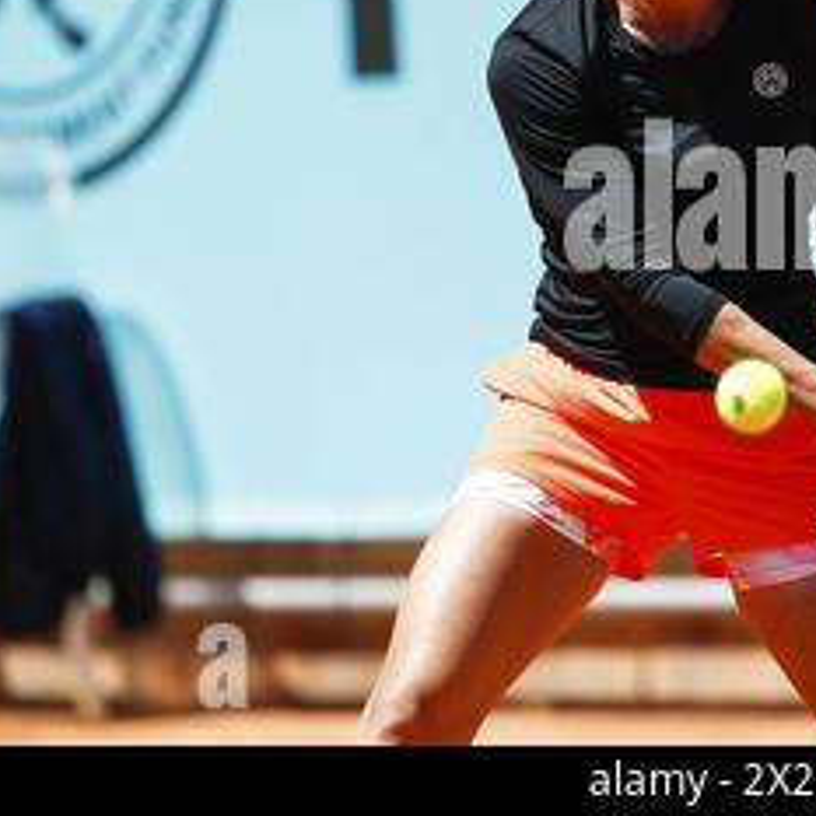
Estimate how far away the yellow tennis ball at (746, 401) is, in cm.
736.7
